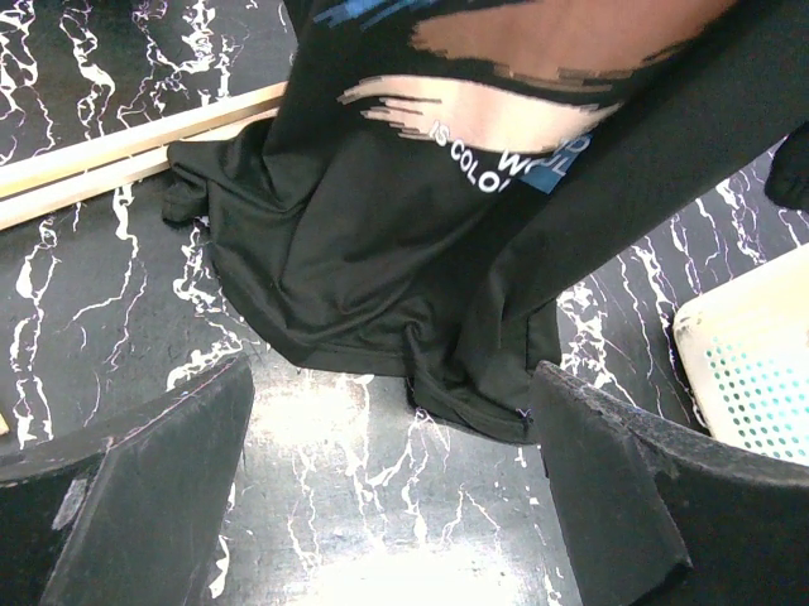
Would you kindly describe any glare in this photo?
Bright glare on the shiny surface, near the bottom.
From the tips of the fingers, how far is it to the spot at (348, 357)? A rough figure will do.
9 in
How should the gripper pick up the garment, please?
Pinch a fold of fabric gently.
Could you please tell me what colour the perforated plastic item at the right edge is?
The perforated plastic item is white or cream.
